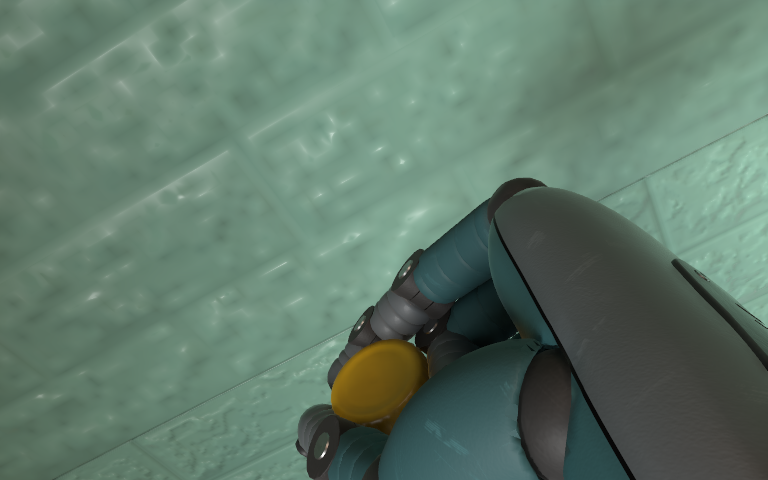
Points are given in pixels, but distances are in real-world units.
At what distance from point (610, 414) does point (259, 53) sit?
11.19 inches

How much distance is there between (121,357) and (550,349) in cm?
38.3

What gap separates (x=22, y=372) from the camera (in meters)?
0.412

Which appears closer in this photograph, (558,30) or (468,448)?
(468,448)

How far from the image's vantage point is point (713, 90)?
367 mm

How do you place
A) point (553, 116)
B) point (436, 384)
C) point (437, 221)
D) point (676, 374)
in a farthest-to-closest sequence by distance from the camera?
point (437, 221) → point (553, 116) → point (436, 384) → point (676, 374)

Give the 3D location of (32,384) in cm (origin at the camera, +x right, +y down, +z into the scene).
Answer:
(-24.5, 10.1, 41.9)

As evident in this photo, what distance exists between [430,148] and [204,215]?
0.470ft

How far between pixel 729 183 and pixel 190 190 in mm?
352

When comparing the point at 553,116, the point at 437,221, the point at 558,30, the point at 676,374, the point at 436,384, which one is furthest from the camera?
the point at 437,221

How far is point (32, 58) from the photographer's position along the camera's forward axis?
30.6 cm

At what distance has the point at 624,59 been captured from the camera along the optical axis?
34.9cm

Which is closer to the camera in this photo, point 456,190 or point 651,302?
point 651,302

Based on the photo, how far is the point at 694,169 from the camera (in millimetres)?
398

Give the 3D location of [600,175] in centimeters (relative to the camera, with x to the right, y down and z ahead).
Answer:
(14.0, -4.2, 38.9)

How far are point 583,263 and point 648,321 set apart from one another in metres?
0.018

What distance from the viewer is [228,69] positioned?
32.2cm

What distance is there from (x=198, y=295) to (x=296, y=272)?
0.066 metres

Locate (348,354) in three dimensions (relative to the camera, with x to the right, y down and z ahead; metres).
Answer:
(-0.011, 0.036, 0.189)

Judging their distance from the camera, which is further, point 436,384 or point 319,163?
point 319,163

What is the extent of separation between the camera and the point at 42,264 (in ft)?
1.213

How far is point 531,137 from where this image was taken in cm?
36.8

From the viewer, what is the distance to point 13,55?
304 millimetres
